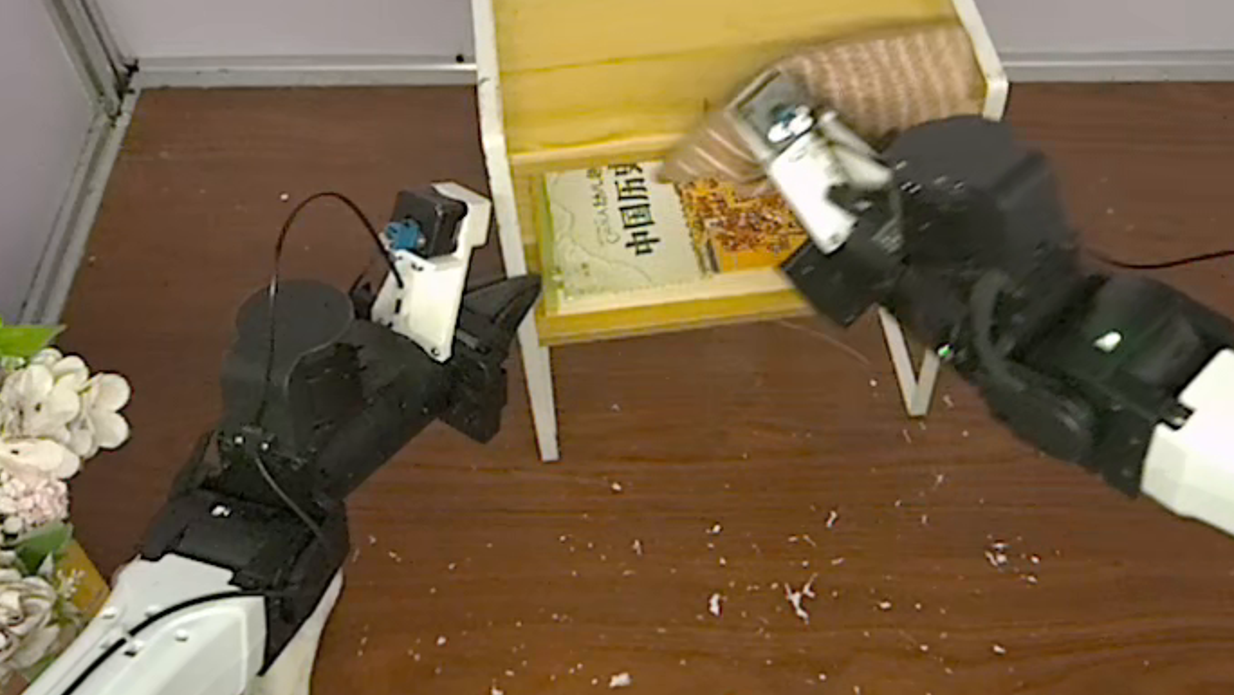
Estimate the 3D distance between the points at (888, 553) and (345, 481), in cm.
43.7
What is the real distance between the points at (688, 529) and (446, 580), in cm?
17.6
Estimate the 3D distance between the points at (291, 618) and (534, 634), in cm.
31.6
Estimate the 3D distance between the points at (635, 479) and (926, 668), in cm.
24.2
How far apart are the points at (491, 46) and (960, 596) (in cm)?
50.7
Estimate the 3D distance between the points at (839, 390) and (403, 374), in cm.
42.2
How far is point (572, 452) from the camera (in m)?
0.986
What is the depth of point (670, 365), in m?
1.029
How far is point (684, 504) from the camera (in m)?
0.957
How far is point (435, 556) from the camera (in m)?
0.932
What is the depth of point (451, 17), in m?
0.768
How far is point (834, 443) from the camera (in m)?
0.986
